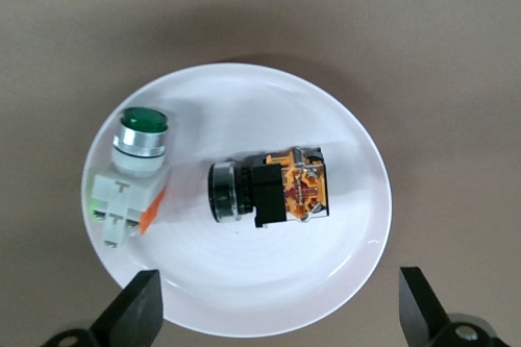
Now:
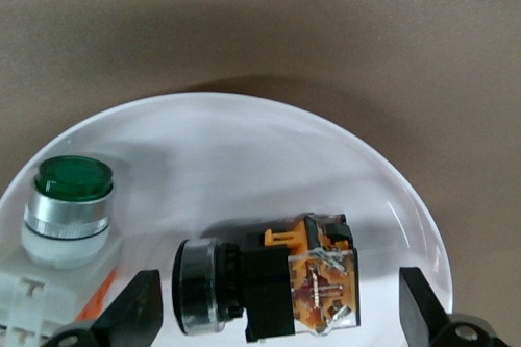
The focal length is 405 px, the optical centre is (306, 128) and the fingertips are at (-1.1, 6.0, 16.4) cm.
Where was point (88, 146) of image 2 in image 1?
[150, 101]
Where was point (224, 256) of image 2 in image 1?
[240, 172]
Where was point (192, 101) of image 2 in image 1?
[218, 70]
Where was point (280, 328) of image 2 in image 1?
[277, 216]
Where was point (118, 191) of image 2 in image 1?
[170, 130]
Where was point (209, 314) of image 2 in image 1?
[232, 207]
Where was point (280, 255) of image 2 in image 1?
[276, 168]
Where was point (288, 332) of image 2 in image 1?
[282, 219]
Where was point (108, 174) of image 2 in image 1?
[165, 118]
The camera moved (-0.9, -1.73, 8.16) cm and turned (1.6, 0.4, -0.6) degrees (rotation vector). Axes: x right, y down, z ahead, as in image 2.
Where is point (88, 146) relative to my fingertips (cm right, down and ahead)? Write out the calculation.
Match in image 1: (150, 101)
Lens distortion: small
Corrected for the turn = (150, 101) rotated by (-1.6, -0.4, 0.6) degrees = (147, 111)
Shift in x = 147 − 88 = 59 px
Pixels from centre = 147 − 306 = -159 px
Depth = (focal length × move right − pixels from centre × move ahead) ÷ shift = (405 × (-0.9) − (-159) × 8.16) ÷ 59 = (-364.5 − (-1297.44)) ÷ 59 = 932.94 ÷ 59 = 15.8 cm
Right of the camera = (x − centre x) × depth ÷ focal length = (88 − 306) × 15.8 ÷ 405 = -8.5 cm
Down from the camera = (y − centre y) × depth ÷ focal length = (146 − 128) × 15.8 ÷ 405 = 0.7 cm
From the fingertips = (right, down, depth) − fingertips = (-8.5, 0.7, 15.8) − (-1.1, 6.0, 16.4) = (-7.4, -5.3, -0.6) cm
Would closing now pinch that exact spot? no
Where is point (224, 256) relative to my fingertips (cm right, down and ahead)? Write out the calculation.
Match in image 1: (240, 172)
Lens distortion: small
Corrected for the turn = (240, 172) rotated by (-1.6, -0.4, 0.6) degrees = (236, 183)
Shift in y = 183 − 256 = -73 px
Pixels from centre = 183 − 128 = 55 px
Depth = (focal length × move down − pixels from centre × move ahead) ÷ shift = (405 × (-1.73) − 55 × 8.16) ÷ (-73) = (-700.65 − 448.8) ÷ (-73) = -1149.45 ÷ (-73) = 15.7 cm
Right of the camera = (x − centre x) × depth ÷ focal length = (224 − 306) × 15.7 ÷ 405 = -3.2 cm
Down from the camera = (y − centre y) × depth ÷ focal length = (256 − 128) × 15.7 ÷ 405 = 5.0 cm
From the fingertips = (right, down, depth) − fingertips = (-3.2, 5.0, 15.7) − (-1.1, 6.0, 16.4) = (-2.1, -1.0, -0.7) cm
Would closing now pinch that exact spot? maybe
